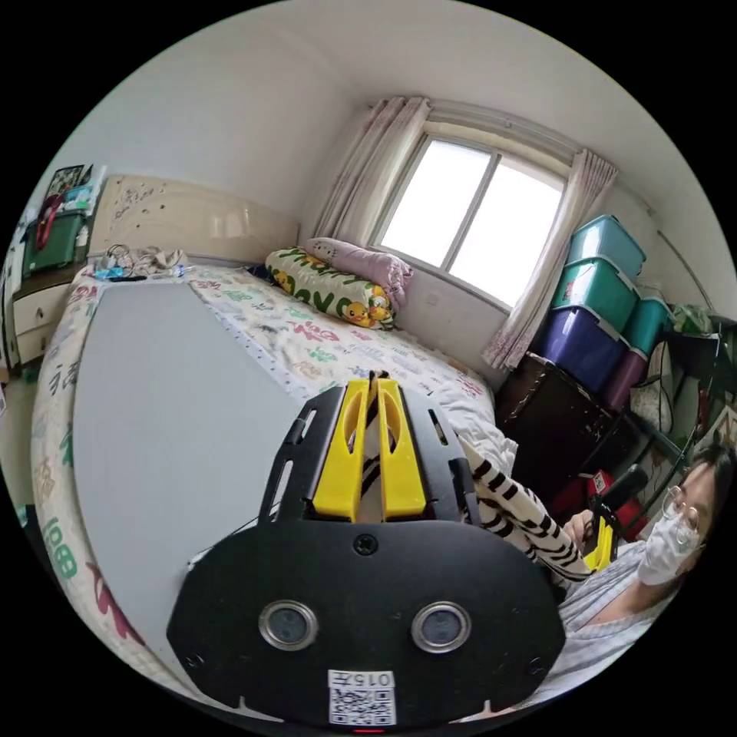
How far is point (319, 188) from me, looking through this camera? (in m) 2.35
What's the range from the camera to point (407, 236)? (in m) 2.46
What distance is point (237, 269) from the camera at? (in m) 2.02
